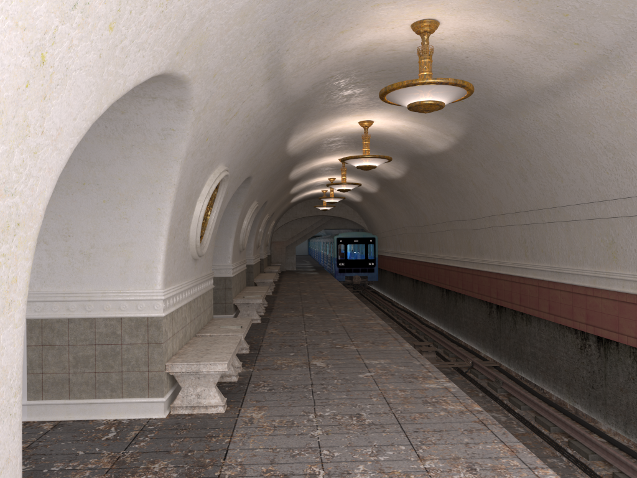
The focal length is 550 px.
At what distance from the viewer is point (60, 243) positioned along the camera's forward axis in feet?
17.3

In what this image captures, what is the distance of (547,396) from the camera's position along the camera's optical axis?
944 cm

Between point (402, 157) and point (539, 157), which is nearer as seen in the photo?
point (539, 157)

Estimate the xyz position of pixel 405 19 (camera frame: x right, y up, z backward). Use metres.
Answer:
(0.91, 2.30, -5.78)

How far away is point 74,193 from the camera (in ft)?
16.9

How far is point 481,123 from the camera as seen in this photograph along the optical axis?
351 inches

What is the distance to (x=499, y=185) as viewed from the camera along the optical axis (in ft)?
34.1

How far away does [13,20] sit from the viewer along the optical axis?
1944 mm

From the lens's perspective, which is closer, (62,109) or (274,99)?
(62,109)

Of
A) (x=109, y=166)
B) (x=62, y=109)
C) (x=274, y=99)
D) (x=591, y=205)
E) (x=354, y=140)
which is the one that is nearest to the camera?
(x=62, y=109)

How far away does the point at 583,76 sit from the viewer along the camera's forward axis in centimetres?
603

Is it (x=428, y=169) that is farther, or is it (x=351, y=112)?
(x=428, y=169)

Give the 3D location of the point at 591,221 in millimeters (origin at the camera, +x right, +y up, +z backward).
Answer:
(3860, 241, -7788)

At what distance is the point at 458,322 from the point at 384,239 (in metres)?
11.1

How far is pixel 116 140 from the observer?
4778mm

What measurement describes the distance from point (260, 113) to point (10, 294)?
4.74m

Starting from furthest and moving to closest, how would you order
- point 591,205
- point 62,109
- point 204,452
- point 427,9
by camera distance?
point 591,205
point 427,9
point 204,452
point 62,109

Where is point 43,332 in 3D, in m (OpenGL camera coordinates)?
(-2.63, -0.90, -5.28)

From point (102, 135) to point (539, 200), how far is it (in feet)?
23.2

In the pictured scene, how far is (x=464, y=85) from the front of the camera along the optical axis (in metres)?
5.58

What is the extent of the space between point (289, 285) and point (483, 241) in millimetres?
10180

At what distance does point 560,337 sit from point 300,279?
1620 centimetres

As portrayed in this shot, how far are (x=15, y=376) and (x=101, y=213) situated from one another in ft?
9.53
